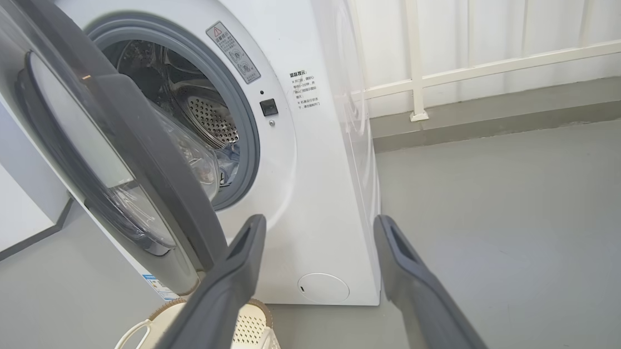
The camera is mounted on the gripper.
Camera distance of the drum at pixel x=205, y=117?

72.6 cm.

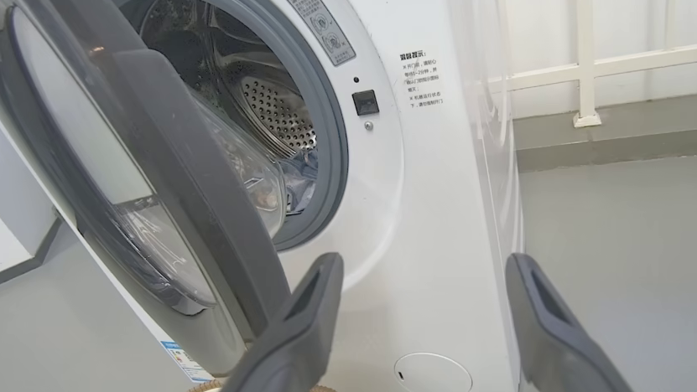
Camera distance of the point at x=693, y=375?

45.7 cm.

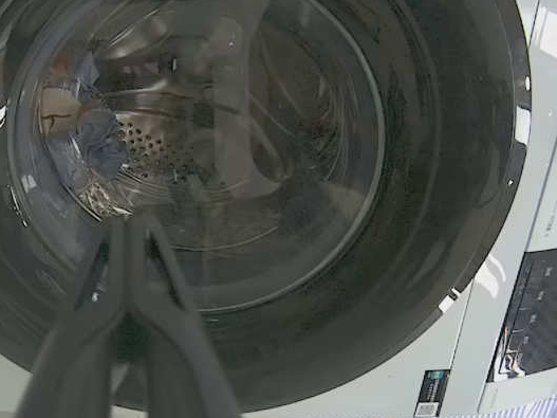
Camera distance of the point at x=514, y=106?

34.7 cm.

